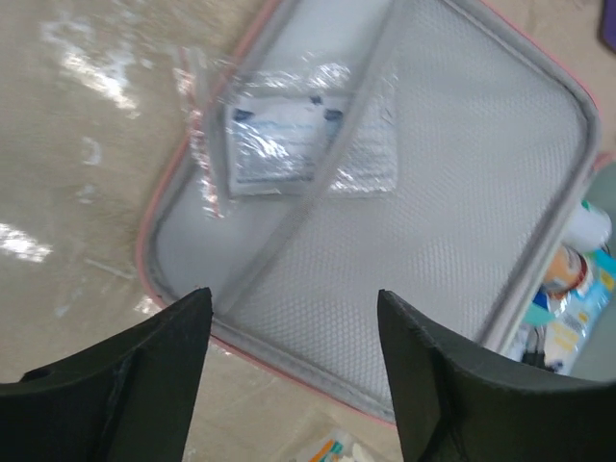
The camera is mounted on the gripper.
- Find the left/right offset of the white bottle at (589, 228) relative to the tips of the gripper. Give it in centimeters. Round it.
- Right: 25 cm
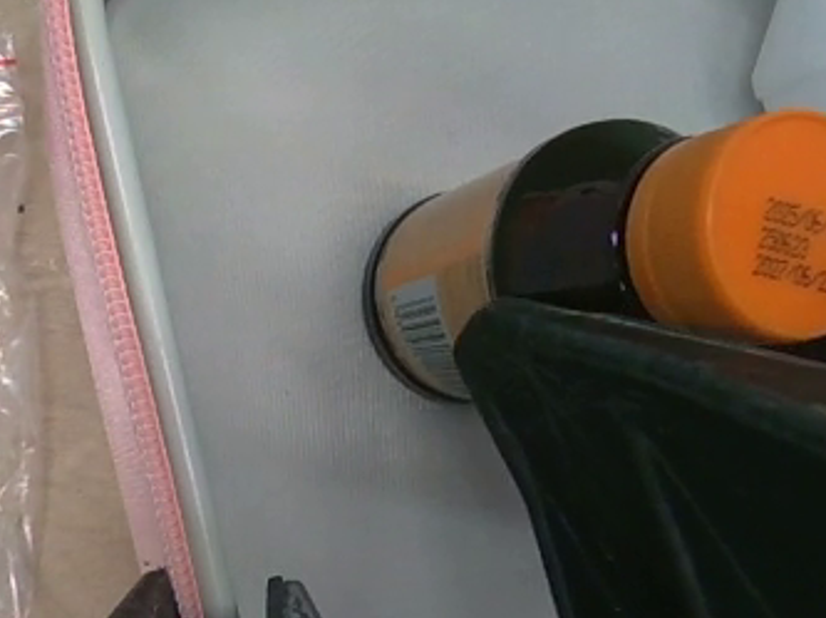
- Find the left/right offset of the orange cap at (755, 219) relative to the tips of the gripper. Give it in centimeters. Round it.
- Right: 6 cm
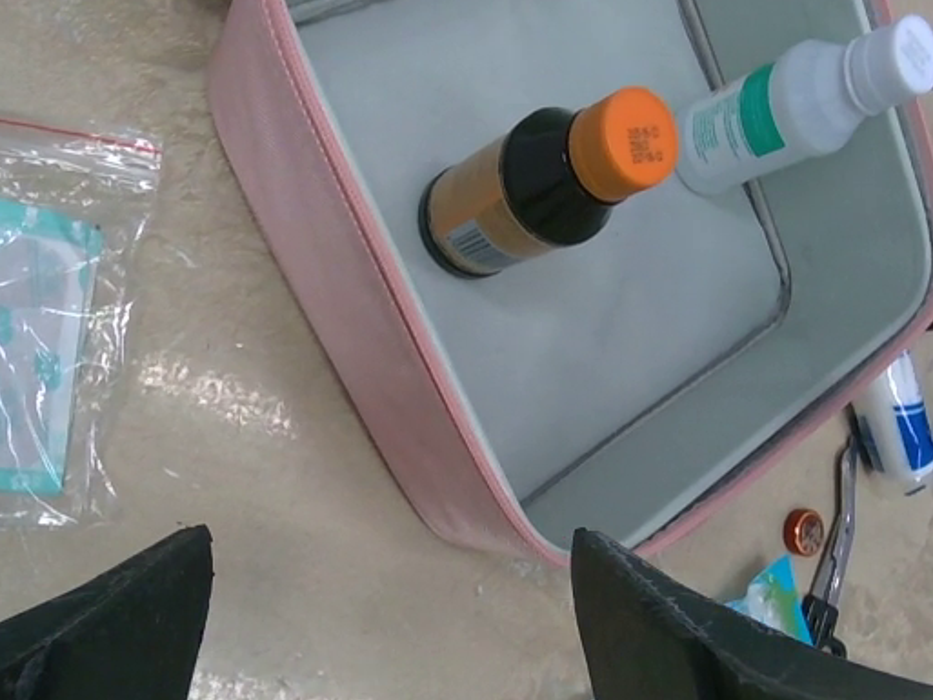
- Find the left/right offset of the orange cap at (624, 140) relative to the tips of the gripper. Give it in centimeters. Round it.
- Right: 6 cm
